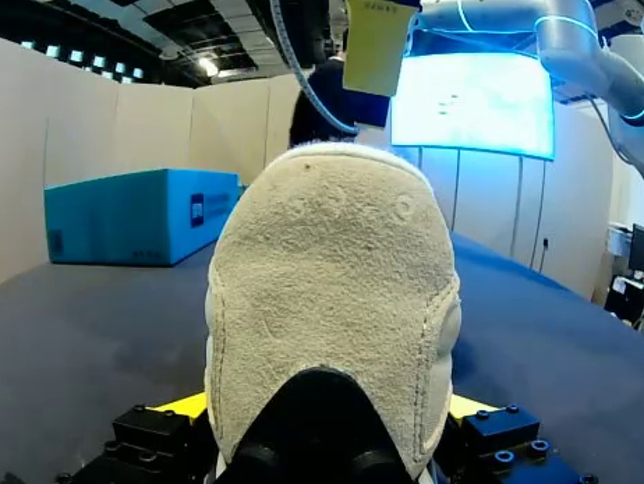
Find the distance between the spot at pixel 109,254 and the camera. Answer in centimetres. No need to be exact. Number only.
38
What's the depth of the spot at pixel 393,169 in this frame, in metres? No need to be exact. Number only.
0.06
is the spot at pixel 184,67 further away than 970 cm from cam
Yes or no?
No.
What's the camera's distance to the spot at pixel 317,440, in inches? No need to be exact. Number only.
2
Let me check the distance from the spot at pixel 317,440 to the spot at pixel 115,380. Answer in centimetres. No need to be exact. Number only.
17
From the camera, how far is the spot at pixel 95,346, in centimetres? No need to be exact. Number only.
17
